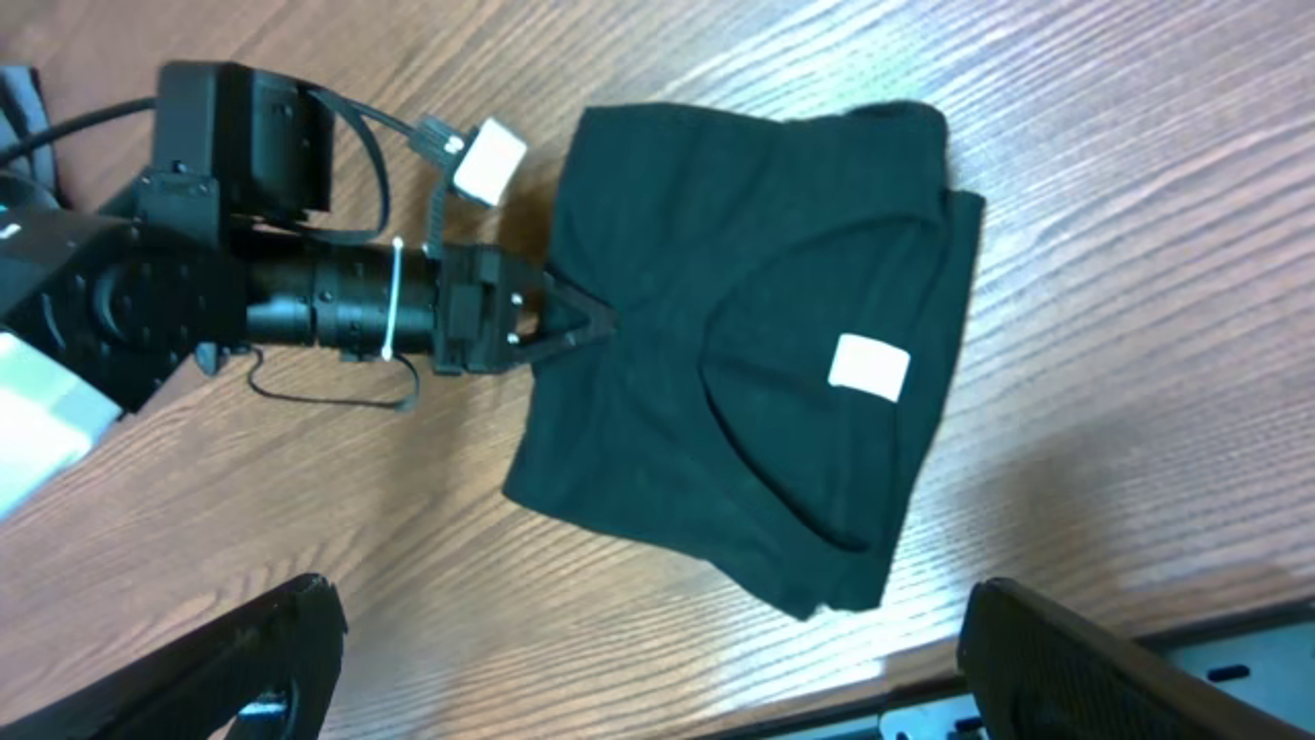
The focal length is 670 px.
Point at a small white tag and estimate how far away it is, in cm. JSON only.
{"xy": [870, 366], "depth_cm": 34.7}
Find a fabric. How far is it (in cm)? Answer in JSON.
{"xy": [765, 237], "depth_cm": 35.3}
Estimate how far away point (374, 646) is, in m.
0.50
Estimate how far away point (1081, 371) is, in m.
0.32
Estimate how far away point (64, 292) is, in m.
0.23
